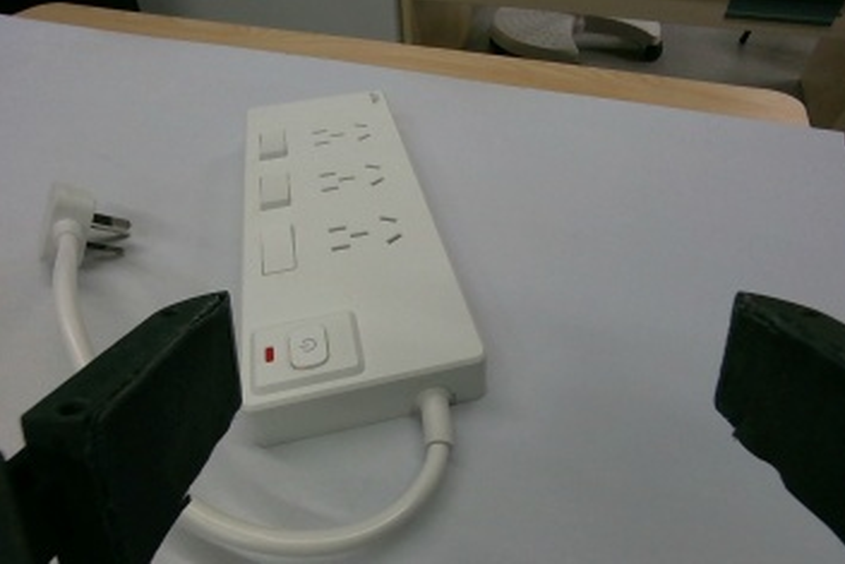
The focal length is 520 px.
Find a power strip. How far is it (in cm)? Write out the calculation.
Location: (342, 265)
Opposite edges: (243, 267), (452, 267)
Size in pixels = 452 − 243 = 209 px
Real size ≈ 8.7 cm
Depth = focal length × real size ÷ size in pixels = 520 × 8.7 ÷ 209 = 21.6 cm
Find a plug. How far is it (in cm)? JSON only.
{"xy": [82, 224], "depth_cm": 23.7}
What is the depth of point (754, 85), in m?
1.641
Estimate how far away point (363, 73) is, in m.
0.402
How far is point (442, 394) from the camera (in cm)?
18.5
